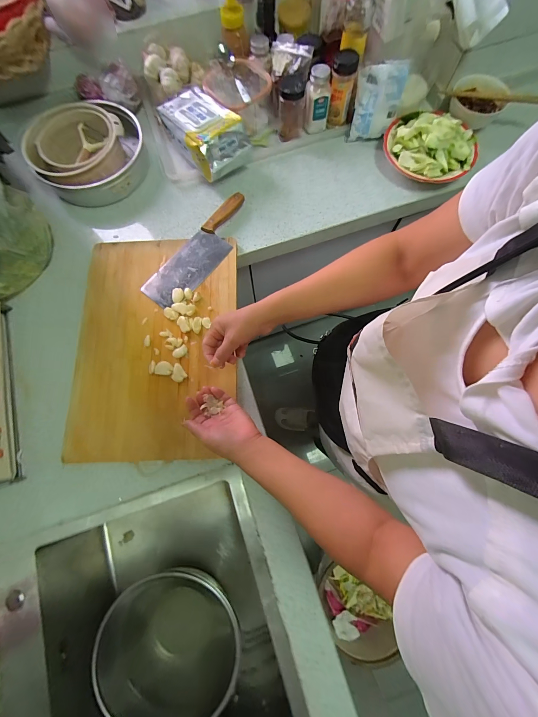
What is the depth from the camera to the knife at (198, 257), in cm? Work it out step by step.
Edge pixels: (244, 197), (146, 297)
Physical span parallel to the image plane ≈ 30.4 cm
Apparent span = √((244 − 146)² + (297 − 197)²) = 140 px
Focal length ≈ 280 px
Distance from the camera = focal length × physical span / apparent span = 280 × 30.4 / 140 = 60.8 cm
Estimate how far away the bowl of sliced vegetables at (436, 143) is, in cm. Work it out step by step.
Edge pixels: (382, 147), (478, 147)
Physical span parallel to the image plane ≈ 21.8 cm
Apparent span = 478 − 382 = 96 px
Distance from the camera = focal length × physical span / apparent span = 280 × 21.8 / 96 = 63.6 cm
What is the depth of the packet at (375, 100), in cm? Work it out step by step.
Edge pixels: (385, 62), (373, 139)
Physical span parallel to the image plane ≈ 17.9 cm
Apparent span = √((385 − 373)² + (139 − 62)²) = 78 px
Distance from the camera = focal length × physical span / apparent span = 280 × 17.9 / 78 = 64.3 cm
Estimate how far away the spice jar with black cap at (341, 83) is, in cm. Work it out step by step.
Edge pixels: (347, 48), (336, 127)
Physical span parallel to the image plane ≈ 18.4 cm
Apparent span = √((347 − 336)² + (127 − 48)²) = 80 px
Distance from the camera = focal length × physical span / apparent span = 280 × 18.4 / 80 = 64.4 cm
